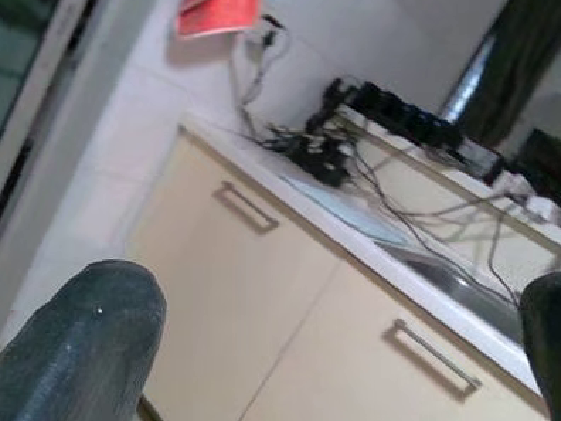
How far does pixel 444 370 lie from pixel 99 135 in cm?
84.3

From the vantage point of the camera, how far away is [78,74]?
49.19 inches

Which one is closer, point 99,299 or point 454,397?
point 99,299

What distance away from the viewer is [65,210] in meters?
1.281

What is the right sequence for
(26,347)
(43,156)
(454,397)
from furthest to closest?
1. (43,156)
2. (454,397)
3. (26,347)

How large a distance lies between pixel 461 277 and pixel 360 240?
14.09 inches

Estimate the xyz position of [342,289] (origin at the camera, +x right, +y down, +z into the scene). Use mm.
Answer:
(126, 165, 1172)

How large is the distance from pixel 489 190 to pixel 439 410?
2.166 feet

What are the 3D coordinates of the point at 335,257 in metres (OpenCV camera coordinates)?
(0.113, 0.100, 1.191)

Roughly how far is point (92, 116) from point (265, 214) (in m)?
0.421

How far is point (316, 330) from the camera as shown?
118.7cm

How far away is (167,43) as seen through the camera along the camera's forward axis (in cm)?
124.5

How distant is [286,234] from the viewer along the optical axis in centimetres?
126.0

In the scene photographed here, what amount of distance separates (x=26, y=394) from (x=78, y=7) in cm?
129.3

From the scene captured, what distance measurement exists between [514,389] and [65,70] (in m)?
1.094

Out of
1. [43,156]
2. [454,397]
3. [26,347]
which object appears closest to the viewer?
[26,347]

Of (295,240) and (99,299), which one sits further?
(295,240)

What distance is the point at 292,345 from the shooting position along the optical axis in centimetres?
121.1

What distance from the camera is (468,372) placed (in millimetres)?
1013

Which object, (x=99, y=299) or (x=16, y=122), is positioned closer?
(x=99, y=299)

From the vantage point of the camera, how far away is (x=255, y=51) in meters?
1.437

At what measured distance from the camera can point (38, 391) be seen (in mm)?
63

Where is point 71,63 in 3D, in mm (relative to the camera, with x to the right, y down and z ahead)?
(-444, -311, 1258)
